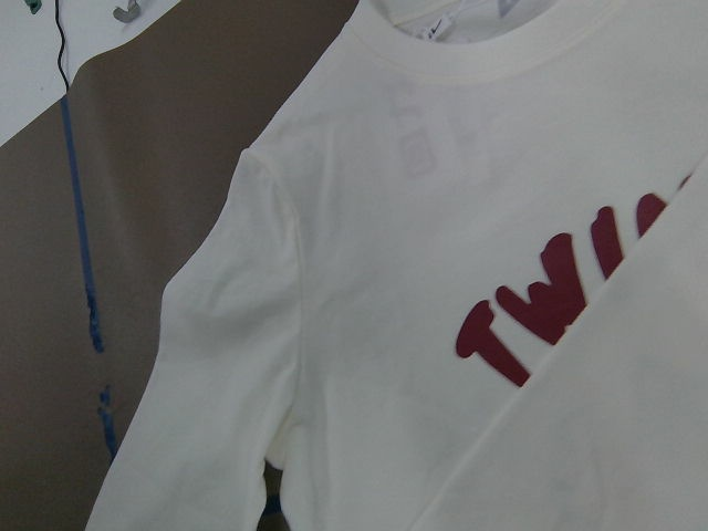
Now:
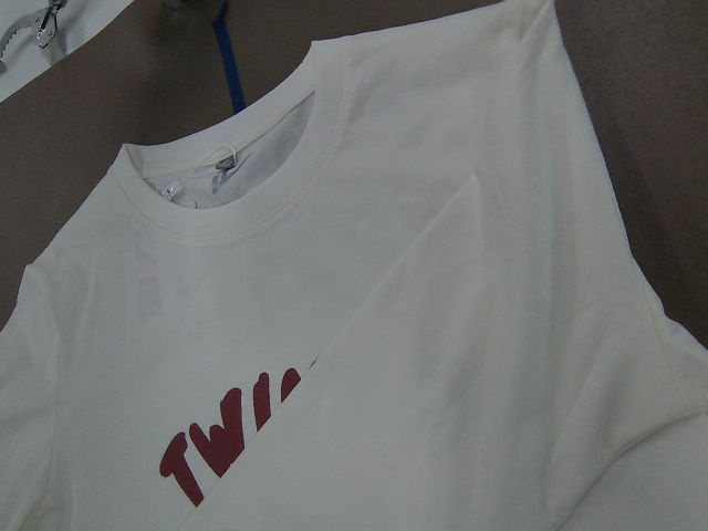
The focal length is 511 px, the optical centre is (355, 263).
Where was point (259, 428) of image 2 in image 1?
[608, 275]
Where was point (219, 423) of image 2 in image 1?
[541, 279]
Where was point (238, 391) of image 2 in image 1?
[566, 236]
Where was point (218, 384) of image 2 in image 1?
[533, 234]
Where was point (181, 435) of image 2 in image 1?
[484, 303]
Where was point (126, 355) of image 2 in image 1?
[390, 223]
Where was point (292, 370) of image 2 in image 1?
[650, 195]
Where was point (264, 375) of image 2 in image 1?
[606, 210]
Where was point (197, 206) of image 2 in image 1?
[472, 40]
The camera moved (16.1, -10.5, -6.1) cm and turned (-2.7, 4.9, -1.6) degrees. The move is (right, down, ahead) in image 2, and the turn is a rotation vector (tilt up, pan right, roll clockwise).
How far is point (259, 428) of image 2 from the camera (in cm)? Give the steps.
In image 1: (608, 275)
Lens distortion: small
Without the rotation = (608, 275) rotated by (2.7, -4.9, 1.6) degrees = (556, 257)
Disparity in x = 556 - 259 = 297 px
Pixels from centre = 556 - 355 = 201 px
Depth = (focal length * move right - pixels from centre * move ahead) / disparity = (511 * 16.1 - 201 * (-6.1)) / 297 = (8227.1 - (-1226.1)) / 297 = 9453.2 / 297 = 31.8 cm
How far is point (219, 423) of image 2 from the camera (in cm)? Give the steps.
In image 1: (541, 279)
Lens distortion: small
Without the rotation = (541, 279) rotated by (2.7, -4.9, 1.6) degrees = (493, 259)
Disparity in x = 493 - 219 = 274 px
Pixels from centre = 493 - 355 = 138 px
Depth = (focal length * move right - pixels from centre * move ahead) / disparity = (511 * 16.1 - 138 * (-6.1)) / 274 = (8227.1 - (-841.8)) / 274 = 9068.9 / 274 = 33.1 cm
